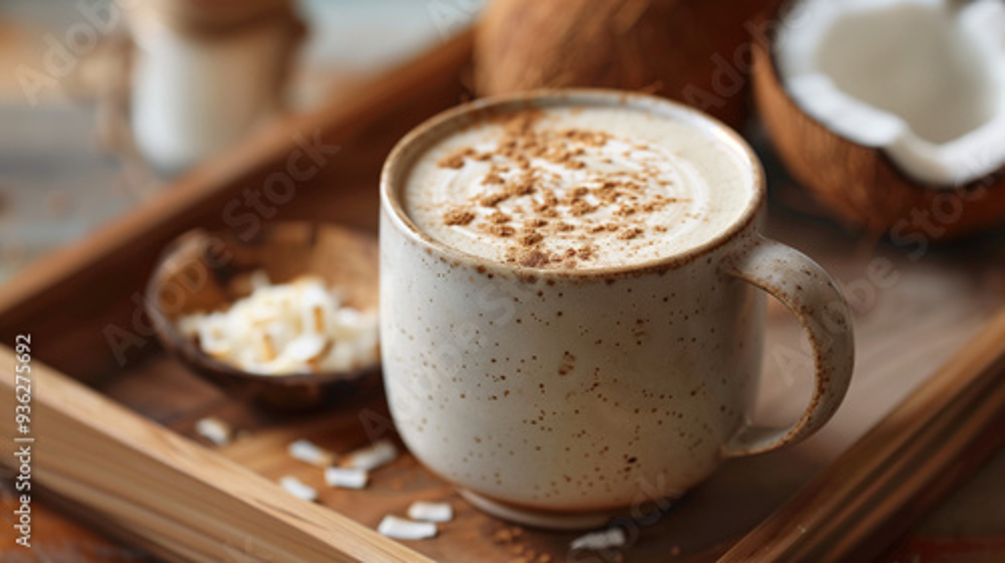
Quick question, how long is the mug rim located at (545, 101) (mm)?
close to 97 millimetres
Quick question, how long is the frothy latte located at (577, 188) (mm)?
close to 85 millimetres
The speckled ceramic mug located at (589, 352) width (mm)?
About 110 millimetres, judging by the image.
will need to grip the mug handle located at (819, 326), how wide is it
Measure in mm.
That'd be about 32 millimetres.
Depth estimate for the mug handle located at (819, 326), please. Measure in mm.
About 466 millimetres.
